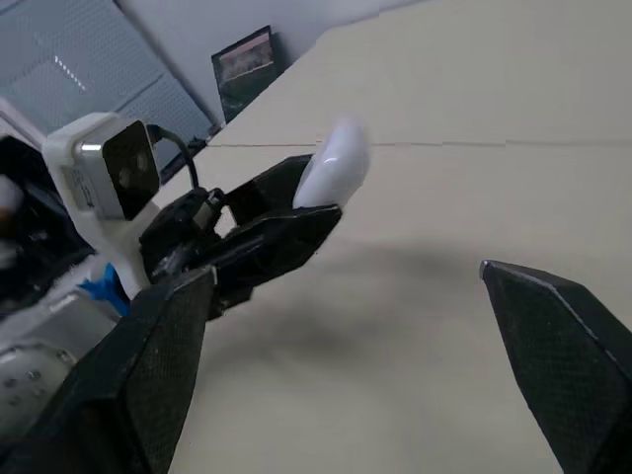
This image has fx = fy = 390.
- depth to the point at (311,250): 169 millimeters
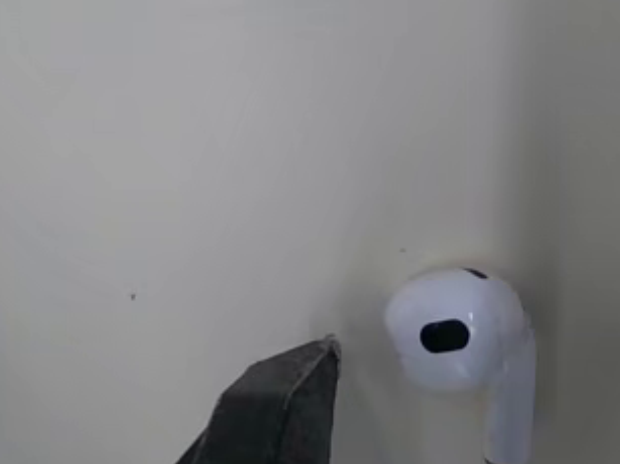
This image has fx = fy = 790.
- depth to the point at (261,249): 102 millimeters
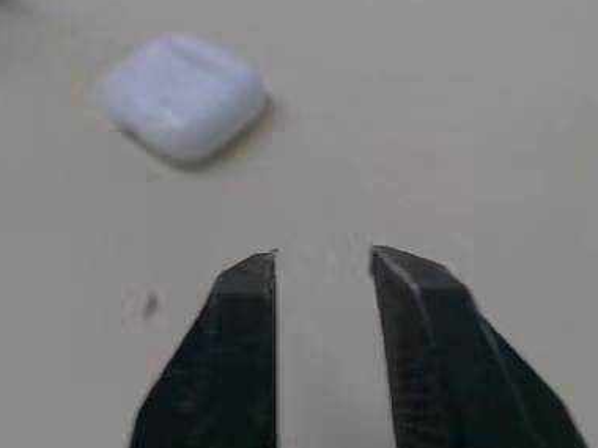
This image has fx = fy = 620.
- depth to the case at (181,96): 206 millimeters
